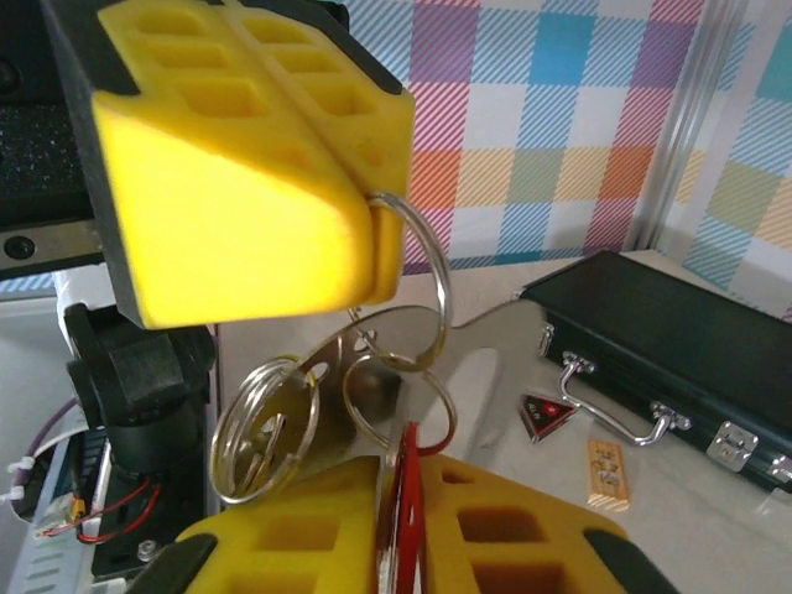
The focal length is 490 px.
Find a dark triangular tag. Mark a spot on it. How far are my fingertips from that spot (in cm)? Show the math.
Where the fingertips would meet: pixel (398, 482), depth ≈ 9.3 cm
Dark triangular tag: pixel (542, 415), depth ≈ 46.0 cm
Forward = object depth - fingertip depth = 46.0 - 9.3 = 36.7 cm
Right of the fingertips ≈ 14.3 cm
Down from the fingertips ≈ 7.5 cm
Straight-line distance = √(forward² + right² + down²) = √(36.7² + 14.3² + 7.5²) = 40.1 cm
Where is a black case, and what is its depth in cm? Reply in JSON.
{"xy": [666, 340], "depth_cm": 47.5}
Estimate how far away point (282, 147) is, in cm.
6.2
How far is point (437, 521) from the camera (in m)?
0.07
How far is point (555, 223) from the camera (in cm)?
81.1
